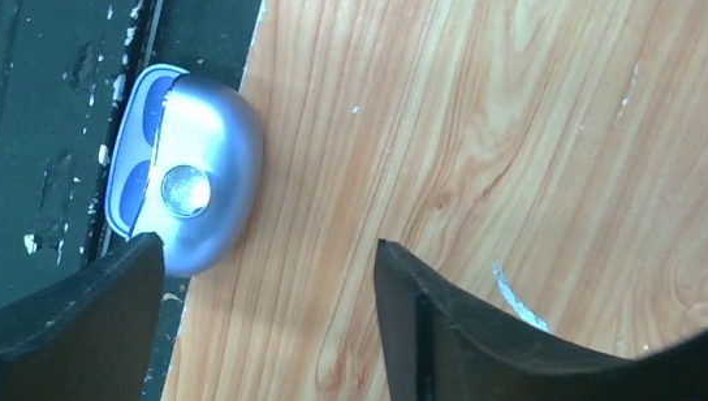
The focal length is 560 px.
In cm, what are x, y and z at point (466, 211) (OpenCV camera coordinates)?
(3.6, 0.3, 18.9)

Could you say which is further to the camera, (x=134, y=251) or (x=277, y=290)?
(x=277, y=290)

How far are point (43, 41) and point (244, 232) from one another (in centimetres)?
9.3

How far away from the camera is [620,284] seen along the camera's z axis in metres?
0.195

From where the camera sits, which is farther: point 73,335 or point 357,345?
point 357,345

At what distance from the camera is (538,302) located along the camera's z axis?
0.195 m

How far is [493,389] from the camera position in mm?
64

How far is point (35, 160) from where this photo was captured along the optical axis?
18.2cm

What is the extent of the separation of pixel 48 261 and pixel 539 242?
17.0 centimetres

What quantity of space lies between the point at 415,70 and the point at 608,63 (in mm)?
59

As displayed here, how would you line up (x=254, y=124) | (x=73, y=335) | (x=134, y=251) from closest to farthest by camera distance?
(x=73, y=335)
(x=134, y=251)
(x=254, y=124)

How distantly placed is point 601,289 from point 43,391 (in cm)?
17.3

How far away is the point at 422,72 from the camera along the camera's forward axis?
0.180 m

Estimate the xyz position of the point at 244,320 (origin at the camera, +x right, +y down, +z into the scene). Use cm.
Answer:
(-3.9, 4.2, 19.5)

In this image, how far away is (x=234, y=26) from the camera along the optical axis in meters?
0.195

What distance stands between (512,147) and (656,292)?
0.068 metres

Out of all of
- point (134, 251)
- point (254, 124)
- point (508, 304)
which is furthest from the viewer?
point (508, 304)

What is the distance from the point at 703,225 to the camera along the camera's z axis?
191 millimetres

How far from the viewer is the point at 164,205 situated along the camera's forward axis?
0.159 metres

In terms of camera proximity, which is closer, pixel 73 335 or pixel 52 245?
pixel 73 335

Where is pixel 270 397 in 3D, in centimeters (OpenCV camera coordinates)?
(-3.1, 7.1, 20.1)

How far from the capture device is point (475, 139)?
184mm

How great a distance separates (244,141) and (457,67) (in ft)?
0.234
